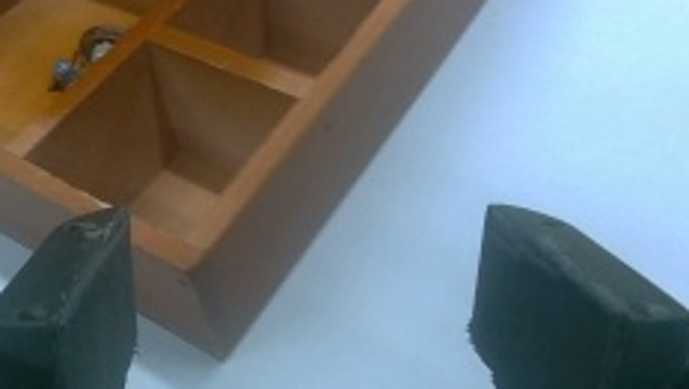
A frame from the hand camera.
Tell me the distance from the viewpoint to the surface at (31, 242).
199 millimeters
Tell me the distance from the viewpoint to the surface at (117, 304).
89 millimeters
Tell me the distance from the viewpoint to the surface at (304, 158).
176 millimeters
Tell me the distance from the viewpoint to the surface at (277, 206).
172 millimeters
Tell me the distance from the viewpoint to the surface at (559, 129).
240 millimeters
Tell me the distance from the viewpoint to the surface at (84, 7).
291 millimeters
Say the depth of the surface at (22, 72).
263 millimeters
So how far is the surface at (304, 158) from the surface at (559, 129)?
107 millimeters
